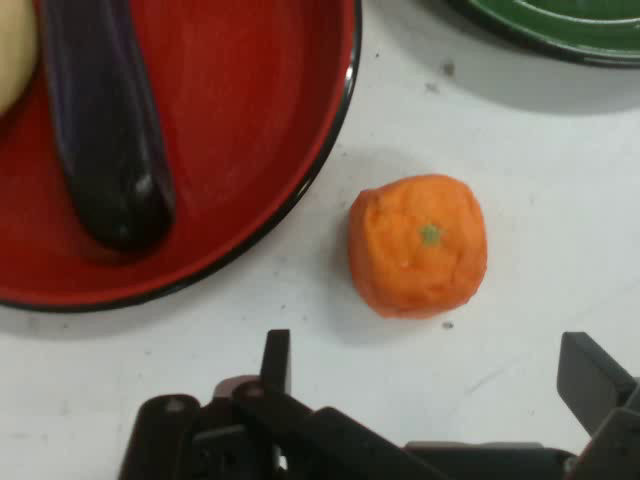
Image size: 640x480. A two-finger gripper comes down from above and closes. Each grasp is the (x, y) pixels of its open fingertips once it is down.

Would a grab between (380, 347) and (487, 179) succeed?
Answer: Yes

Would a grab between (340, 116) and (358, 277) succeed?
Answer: No

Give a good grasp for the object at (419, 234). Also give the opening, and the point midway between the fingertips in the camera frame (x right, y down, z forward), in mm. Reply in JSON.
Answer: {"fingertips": [[329, 250], [500, 246]], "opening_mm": 72, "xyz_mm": [40, 4, 257]}

